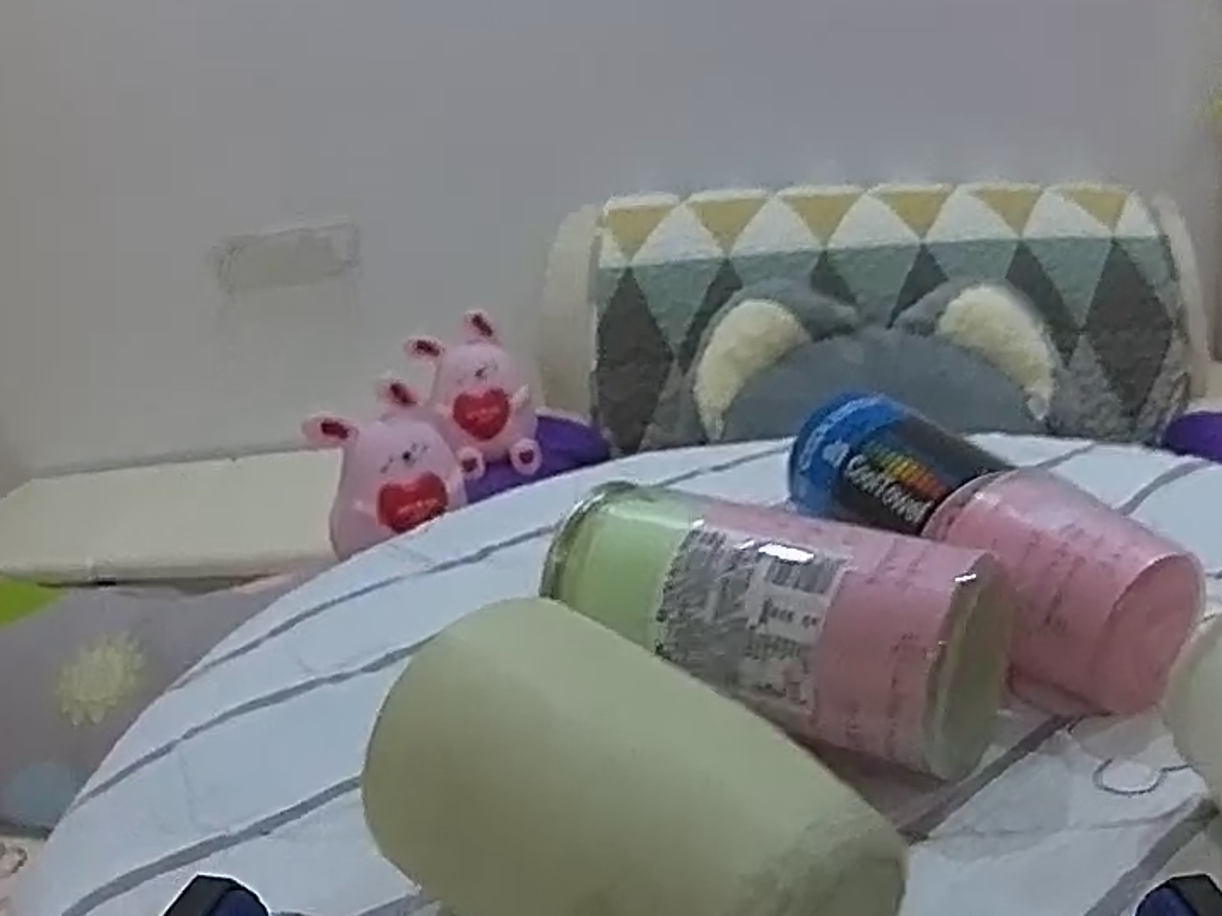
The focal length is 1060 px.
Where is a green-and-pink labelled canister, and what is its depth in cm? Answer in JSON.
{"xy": [780, 622], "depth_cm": 27.9}
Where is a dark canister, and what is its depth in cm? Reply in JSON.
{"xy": [891, 460], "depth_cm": 37.7}
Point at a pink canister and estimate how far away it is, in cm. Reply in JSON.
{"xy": [1062, 588], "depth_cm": 29.9}
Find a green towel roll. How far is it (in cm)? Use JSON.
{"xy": [626, 836], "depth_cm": 19.1}
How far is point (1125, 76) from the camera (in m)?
1.105
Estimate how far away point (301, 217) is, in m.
1.346
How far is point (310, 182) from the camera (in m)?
1.320
